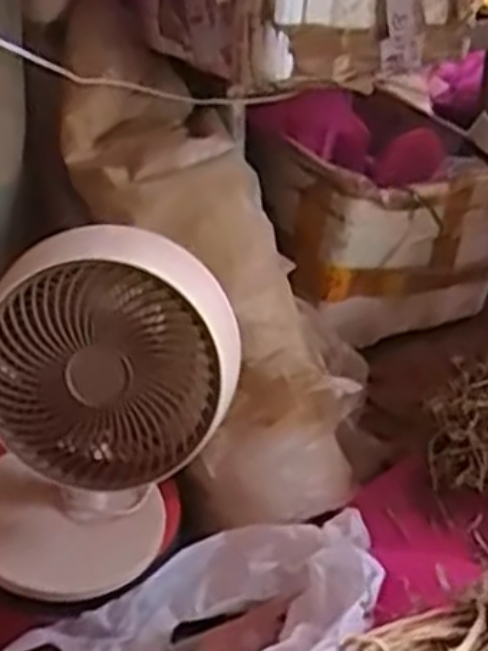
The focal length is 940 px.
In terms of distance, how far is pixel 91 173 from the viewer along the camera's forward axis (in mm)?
1132

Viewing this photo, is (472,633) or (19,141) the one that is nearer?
(472,633)

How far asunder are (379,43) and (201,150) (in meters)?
0.26

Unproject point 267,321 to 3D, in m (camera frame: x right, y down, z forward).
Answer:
(0.027, -0.006, 1.083)

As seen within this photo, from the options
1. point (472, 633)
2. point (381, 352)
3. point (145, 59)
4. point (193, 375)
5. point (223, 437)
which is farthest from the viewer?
point (381, 352)

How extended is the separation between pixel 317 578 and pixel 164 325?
26.5 centimetres

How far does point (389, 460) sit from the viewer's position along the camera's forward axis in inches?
51.97

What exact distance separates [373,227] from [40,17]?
0.55 meters

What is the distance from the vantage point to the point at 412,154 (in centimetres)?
145.9

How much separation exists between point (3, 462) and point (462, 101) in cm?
116.3

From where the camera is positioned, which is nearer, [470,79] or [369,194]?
[369,194]

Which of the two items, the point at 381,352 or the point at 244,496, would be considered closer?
the point at 244,496

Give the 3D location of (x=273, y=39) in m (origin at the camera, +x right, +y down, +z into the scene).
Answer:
(0.034, -0.326, 1.049)

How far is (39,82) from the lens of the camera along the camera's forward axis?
1.07m

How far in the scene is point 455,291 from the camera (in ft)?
5.25

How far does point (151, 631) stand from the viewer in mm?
1025

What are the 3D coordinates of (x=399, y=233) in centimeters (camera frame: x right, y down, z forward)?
(23.2, -13.8, 140.4)

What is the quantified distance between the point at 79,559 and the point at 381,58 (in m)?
0.70

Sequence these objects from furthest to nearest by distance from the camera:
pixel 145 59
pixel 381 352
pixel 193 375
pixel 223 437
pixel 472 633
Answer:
pixel 381 352 → pixel 145 59 → pixel 223 437 → pixel 193 375 → pixel 472 633

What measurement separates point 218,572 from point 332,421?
204 millimetres

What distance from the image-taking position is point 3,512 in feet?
3.37

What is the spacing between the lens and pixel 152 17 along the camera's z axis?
1166 millimetres

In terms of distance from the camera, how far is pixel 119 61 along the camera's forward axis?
1.23 m
